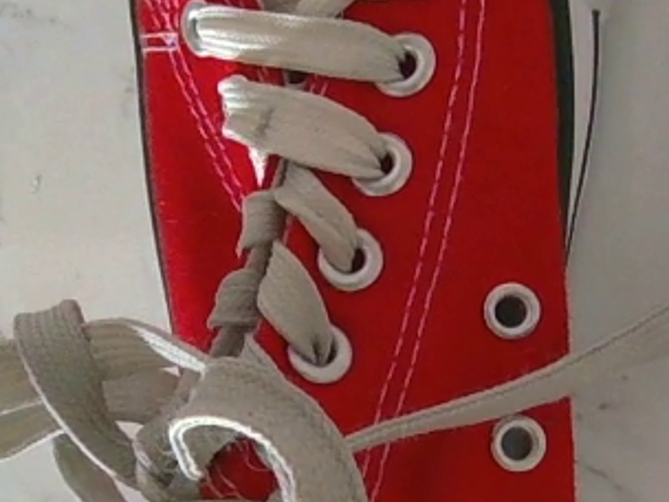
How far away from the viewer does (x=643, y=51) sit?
0.524 ft

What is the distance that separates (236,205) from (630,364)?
7.6 centimetres

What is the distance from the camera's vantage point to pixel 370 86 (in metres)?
0.137

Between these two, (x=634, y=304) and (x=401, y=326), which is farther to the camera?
(x=634, y=304)

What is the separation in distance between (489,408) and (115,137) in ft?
0.419

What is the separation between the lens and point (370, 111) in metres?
0.136

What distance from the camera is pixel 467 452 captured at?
0.125 metres

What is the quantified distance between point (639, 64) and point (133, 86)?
11.5 centimetres

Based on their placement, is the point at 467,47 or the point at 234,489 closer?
the point at 234,489

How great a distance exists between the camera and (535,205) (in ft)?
0.429

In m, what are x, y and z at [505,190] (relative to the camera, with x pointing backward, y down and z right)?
(-0.131, -0.009, 0.025)

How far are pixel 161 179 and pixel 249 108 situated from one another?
36mm

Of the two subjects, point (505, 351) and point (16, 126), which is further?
point (16, 126)

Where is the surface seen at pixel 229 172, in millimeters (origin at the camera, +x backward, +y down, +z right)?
(-161, -14, -19)

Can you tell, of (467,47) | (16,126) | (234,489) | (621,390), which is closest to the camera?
(234,489)

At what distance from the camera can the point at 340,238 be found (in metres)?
0.129

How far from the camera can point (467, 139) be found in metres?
0.133

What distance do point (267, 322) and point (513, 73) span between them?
0.170 feet

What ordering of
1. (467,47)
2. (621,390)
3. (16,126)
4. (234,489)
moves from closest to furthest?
(234,489), (467,47), (621,390), (16,126)

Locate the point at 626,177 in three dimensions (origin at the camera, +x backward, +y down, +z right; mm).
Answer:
(-159, -13, 52)

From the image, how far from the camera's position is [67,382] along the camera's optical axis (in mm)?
122

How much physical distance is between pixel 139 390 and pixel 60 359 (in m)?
0.012

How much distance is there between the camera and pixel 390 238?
0.131 meters
